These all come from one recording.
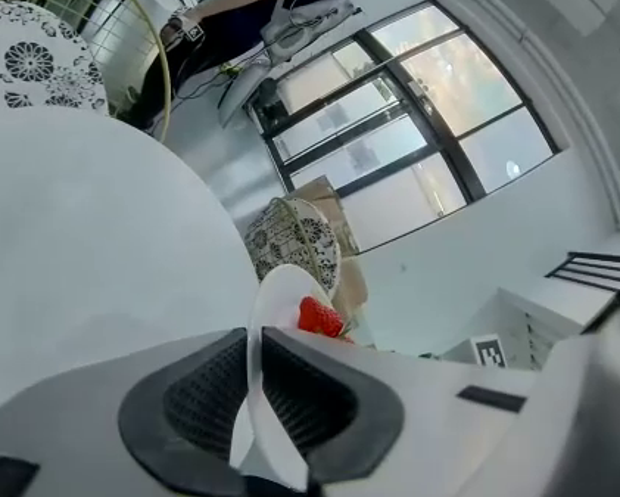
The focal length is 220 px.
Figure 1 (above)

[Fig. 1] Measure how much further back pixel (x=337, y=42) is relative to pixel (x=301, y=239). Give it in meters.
about 2.64 m
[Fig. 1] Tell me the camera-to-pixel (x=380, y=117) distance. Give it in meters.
about 3.32 m
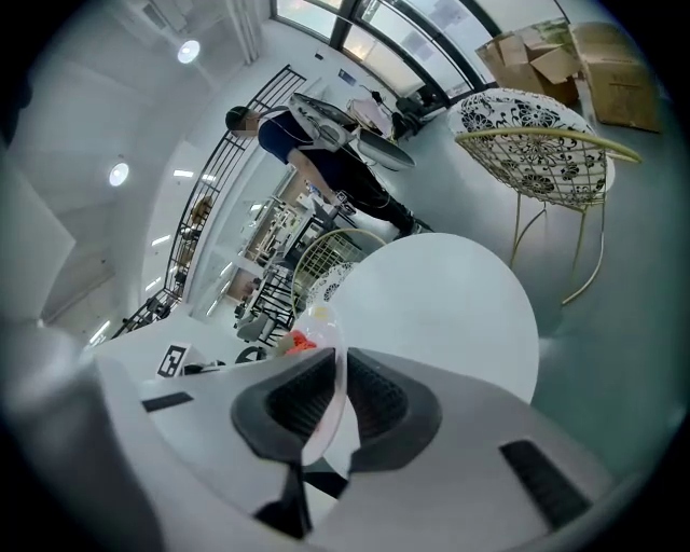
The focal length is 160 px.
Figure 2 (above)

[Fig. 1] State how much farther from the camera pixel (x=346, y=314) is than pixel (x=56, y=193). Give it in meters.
about 2.17 m
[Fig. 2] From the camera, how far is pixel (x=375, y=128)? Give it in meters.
about 3.18 m
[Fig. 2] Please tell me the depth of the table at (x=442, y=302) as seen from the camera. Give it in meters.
about 0.23 m
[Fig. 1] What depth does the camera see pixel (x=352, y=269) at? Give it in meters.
about 2.75 m
